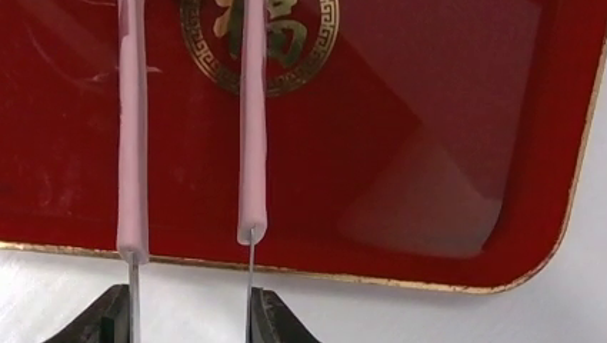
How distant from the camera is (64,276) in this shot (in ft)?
0.69

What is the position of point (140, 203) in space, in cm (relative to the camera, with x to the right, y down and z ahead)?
(-3.8, 0.7, 14.1)

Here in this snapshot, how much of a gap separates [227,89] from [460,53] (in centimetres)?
8.7

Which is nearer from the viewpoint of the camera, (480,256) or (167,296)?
(167,296)

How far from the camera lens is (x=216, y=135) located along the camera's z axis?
0.22 m

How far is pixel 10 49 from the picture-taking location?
19.6 centimetres

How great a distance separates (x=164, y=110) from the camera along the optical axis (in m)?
0.21

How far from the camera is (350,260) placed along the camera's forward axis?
229 millimetres

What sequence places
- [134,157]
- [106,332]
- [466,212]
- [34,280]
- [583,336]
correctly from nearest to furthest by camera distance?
[106,332]
[134,157]
[34,280]
[466,212]
[583,336]

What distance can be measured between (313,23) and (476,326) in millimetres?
136

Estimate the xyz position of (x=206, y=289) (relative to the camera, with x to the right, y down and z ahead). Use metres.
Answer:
(-0.036, 0.044, 0.225)

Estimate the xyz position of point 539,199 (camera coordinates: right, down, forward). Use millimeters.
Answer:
(87, 11, 246)

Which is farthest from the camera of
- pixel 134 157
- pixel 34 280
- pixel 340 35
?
pixel 340 35

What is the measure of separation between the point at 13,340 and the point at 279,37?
0.14 metres

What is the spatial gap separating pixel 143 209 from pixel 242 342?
106mm

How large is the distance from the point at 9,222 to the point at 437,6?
168 millimetres

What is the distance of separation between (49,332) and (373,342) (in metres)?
0.12

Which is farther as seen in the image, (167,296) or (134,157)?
(167,296)

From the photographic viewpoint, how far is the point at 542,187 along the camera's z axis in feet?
0.81

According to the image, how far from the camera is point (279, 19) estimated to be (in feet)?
0.72

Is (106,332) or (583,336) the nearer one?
(106,332)

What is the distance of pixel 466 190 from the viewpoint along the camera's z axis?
247 millimetres

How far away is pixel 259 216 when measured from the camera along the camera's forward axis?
147 mm
